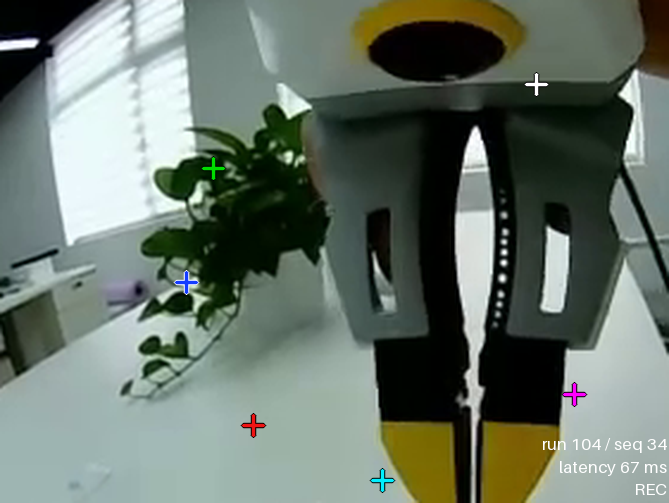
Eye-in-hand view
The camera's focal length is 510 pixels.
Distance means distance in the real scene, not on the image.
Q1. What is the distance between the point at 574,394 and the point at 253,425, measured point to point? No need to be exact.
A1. The segment joining the point at 574,394 and the point at 253,425 has a length of 34 cm.

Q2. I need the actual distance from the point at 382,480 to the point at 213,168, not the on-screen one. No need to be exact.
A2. Between the point at 382,480 and the point at 213,168, the distance is 56 cm.

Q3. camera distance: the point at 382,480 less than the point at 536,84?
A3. nope

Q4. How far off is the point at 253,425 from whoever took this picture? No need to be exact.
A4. From the look of it, the point at 253,425 is 51 cm from the camera.

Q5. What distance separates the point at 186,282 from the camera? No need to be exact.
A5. The distance from the camera to the point at 186,282 is 72 cm.

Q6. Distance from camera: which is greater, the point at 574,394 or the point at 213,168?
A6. Depth comparison of the point at 574,394 and the point at 213,168: the farther is the point at 213,168.

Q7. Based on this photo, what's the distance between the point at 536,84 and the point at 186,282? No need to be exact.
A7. The Euclidean distance from the point at 536,84 to the point at 186,282 measures 68 cm.

